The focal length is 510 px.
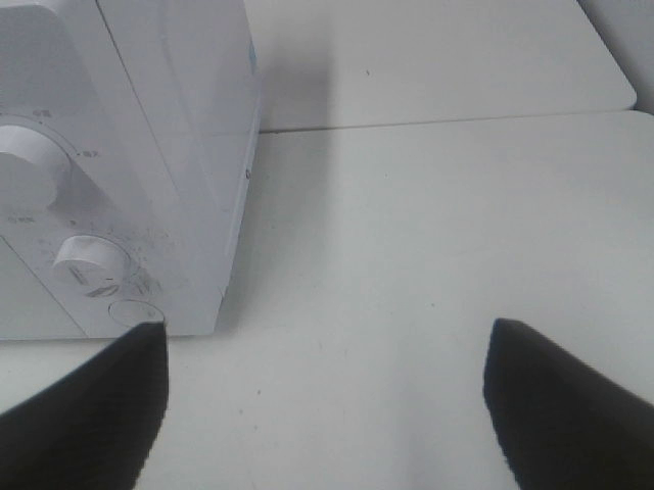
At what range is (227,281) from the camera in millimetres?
388

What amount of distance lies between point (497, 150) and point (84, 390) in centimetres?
46.1

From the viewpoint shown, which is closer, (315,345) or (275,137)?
(315,345)

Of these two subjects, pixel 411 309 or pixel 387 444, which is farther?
pixel 411 309

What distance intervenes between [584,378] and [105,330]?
1.093 ft

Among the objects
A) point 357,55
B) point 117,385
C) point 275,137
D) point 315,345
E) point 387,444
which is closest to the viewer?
point 117,385

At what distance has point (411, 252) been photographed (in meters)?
0.414

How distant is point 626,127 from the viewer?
0.498m

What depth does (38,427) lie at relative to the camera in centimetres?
7.4

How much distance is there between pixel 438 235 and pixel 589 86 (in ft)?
0.871

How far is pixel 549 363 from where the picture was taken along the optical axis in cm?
9.5

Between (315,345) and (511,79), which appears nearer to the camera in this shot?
(315,345)

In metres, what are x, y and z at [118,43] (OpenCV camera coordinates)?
(-0.095, -0.083, 0.234)

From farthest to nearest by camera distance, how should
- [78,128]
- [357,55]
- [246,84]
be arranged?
[357,55], [246,84], [78,128]

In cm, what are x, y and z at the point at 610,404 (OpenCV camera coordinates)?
(4.5, 2.8, 8.1)

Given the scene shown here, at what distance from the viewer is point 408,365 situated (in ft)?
1.144

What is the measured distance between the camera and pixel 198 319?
343mm

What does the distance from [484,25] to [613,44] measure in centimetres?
14.7

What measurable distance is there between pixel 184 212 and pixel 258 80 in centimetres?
27.4

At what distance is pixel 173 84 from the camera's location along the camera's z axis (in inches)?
11.74

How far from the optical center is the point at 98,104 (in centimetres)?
22.0

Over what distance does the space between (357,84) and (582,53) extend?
25.6cm

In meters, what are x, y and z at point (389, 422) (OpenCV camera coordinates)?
(0.040, 0.125, 0.324)
